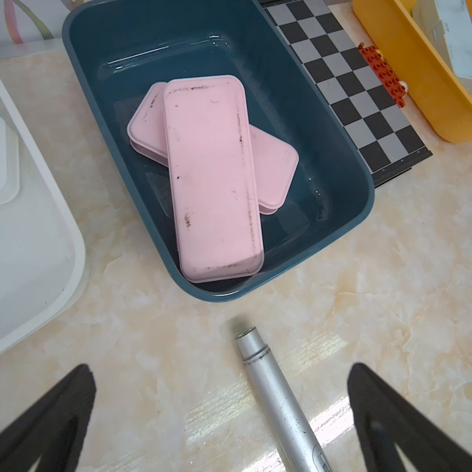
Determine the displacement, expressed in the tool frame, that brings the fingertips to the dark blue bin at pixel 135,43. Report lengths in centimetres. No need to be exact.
Move 12 centimetres left, 14 centimetres up and 36 centimetres forward.
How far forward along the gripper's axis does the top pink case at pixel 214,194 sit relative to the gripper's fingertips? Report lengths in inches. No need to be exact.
8 inches along the approach axis.
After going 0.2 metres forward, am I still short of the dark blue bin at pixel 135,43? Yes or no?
Yes
